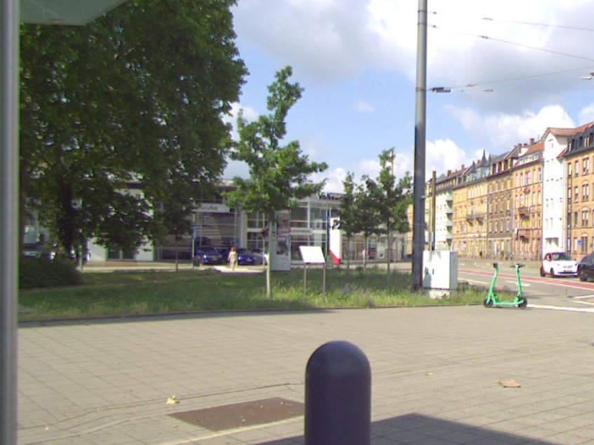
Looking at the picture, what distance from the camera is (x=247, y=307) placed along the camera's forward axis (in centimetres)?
1493

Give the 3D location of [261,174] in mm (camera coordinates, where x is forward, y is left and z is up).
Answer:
(18301, 881, 1184)

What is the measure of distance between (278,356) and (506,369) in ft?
10.1

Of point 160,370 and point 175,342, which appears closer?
point 160,370

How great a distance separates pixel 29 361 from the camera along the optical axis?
888 centimetres

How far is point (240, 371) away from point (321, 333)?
3.49m

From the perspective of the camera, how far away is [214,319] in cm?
1318

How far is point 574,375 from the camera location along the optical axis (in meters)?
8.01

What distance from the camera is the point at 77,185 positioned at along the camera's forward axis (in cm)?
3939

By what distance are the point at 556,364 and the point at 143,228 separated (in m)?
34.7

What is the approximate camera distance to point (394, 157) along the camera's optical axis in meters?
29.4

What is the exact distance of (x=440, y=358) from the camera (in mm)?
9566

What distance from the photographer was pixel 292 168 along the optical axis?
695 inches

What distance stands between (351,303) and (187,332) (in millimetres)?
5993

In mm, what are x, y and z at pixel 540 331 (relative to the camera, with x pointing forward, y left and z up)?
(12543, -4603, -1989)

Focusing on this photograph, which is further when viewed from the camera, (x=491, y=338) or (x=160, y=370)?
(x=491, y=338)

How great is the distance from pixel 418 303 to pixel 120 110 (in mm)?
16698

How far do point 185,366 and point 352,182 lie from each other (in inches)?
1573

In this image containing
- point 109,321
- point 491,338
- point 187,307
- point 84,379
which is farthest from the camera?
point 187,307

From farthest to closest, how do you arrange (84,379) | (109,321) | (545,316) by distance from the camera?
(545,316), (109,321), (84,379)

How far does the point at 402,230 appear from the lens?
29154 mm

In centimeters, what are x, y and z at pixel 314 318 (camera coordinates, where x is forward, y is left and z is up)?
(1365, -36, -184)

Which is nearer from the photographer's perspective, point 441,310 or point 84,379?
point 84,379
